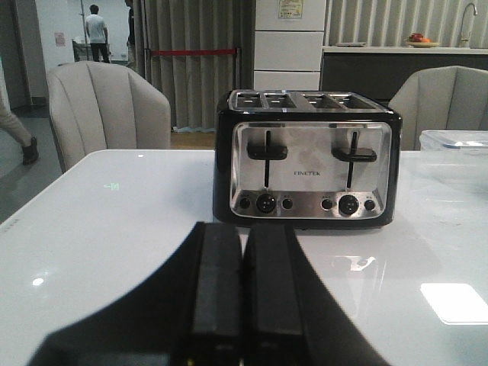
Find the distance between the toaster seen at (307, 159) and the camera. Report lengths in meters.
Roughly 0.503 meters.
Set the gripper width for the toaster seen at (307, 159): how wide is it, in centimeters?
24.6 centimeters wide.
